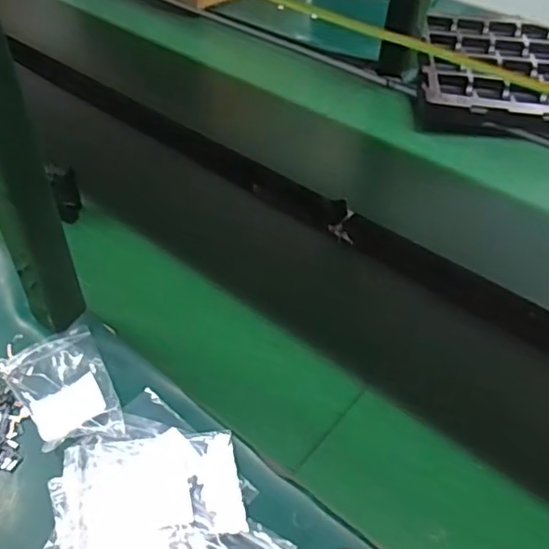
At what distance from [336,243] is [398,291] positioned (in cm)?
9.5

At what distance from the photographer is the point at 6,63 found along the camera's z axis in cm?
42.2

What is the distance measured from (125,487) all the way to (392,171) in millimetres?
786

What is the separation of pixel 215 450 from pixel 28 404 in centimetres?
18.9

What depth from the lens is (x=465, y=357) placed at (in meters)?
0.71

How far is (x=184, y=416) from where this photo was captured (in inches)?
21.67

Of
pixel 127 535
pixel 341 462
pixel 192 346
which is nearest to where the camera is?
pixel 127 535

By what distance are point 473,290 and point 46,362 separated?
485mm

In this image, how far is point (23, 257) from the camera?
0.52 meters

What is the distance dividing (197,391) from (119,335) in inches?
4.26

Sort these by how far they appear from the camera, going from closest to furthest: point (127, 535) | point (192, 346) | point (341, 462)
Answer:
point (127, 535) → point (341, 462) → point (192, 346)

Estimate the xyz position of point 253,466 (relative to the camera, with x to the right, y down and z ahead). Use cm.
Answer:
(-2.1, 17.5, 51.8)

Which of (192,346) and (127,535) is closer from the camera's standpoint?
(127,535)

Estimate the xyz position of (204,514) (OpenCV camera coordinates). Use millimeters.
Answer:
(-60, 205, 480)

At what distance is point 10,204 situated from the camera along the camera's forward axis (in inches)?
18.46

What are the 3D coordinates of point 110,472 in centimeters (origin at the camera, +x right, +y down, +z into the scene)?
(-14.7, 17.8, 49.7)

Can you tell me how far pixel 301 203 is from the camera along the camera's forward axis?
78.5 centimetres

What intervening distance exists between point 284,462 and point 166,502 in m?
0.11

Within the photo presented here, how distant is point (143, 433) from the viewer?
53.7 cm

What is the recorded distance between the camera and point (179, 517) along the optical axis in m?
0.47

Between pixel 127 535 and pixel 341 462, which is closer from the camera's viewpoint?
pixel 127 535

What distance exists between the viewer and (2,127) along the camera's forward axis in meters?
0.43

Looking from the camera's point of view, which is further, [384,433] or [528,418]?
[528,418]
